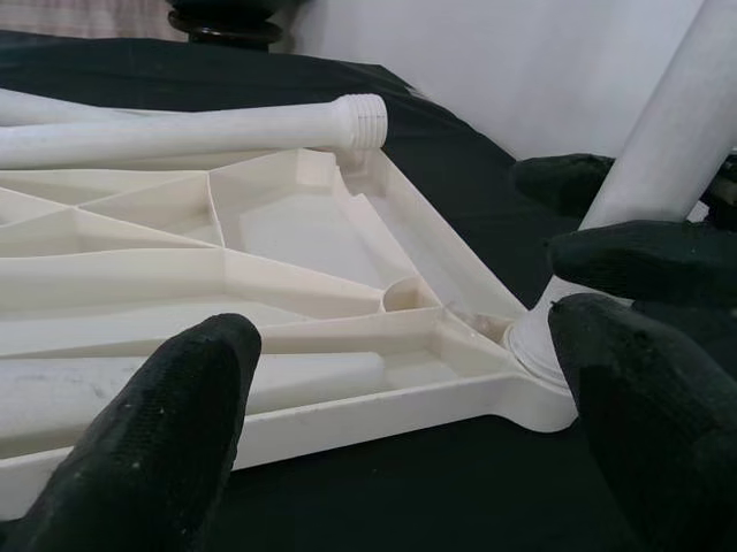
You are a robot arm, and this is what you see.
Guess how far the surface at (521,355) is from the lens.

~9.1 in

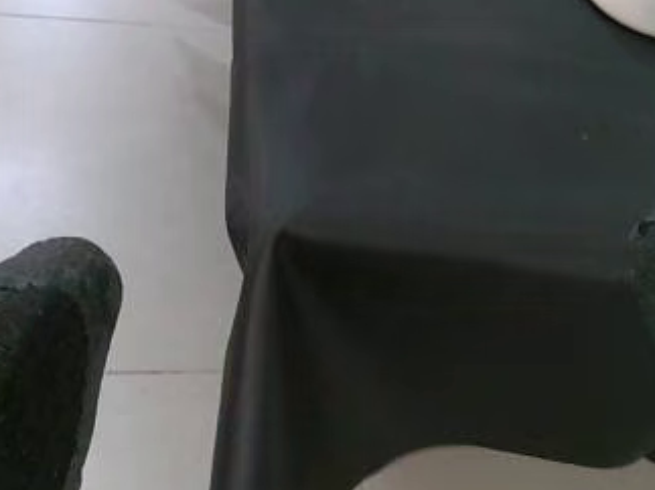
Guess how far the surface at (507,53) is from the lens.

~10.7 in

